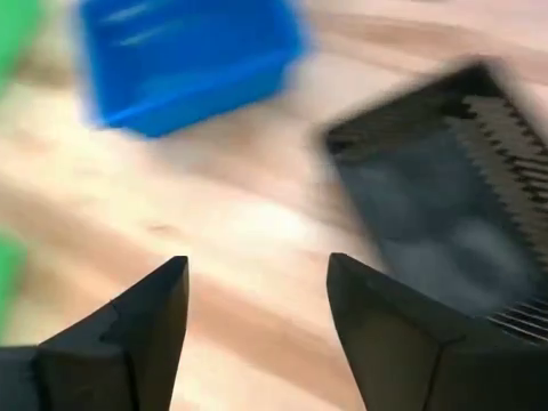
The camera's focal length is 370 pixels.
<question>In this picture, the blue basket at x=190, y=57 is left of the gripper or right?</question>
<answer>left</answer>
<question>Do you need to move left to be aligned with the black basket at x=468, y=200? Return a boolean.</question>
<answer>false</answer>
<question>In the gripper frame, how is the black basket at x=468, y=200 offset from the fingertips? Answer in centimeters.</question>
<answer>right: 14.4, down: 2.2, forward: 12.4</answer>
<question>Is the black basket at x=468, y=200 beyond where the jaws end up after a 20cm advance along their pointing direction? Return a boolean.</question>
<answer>false</answer>
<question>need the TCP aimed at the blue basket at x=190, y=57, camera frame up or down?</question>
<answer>up</answer>
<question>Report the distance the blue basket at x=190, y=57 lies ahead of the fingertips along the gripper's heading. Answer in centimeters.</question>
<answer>27.5</answer>
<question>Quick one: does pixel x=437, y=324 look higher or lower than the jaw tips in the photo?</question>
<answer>lower</answer>
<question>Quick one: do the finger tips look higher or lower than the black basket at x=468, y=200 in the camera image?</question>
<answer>lower</answer>
